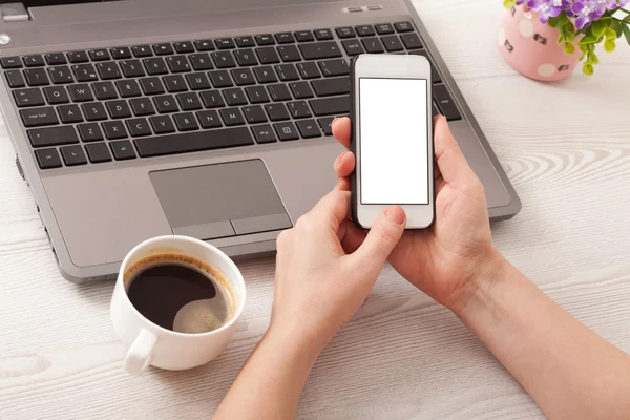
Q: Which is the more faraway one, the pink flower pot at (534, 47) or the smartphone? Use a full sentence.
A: Between the pink flower pot at (534, 47) and the smartphone, the greater distance from the camera belongs to the pink flower pot.
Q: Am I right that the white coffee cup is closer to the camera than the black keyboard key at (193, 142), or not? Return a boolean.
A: True
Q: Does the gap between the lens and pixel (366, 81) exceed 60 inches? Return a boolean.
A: False
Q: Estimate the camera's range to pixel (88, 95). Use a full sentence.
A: Along the camera's viewing axis, pixel (88, 95) is 38 inches out.
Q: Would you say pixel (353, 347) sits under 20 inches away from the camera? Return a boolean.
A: False
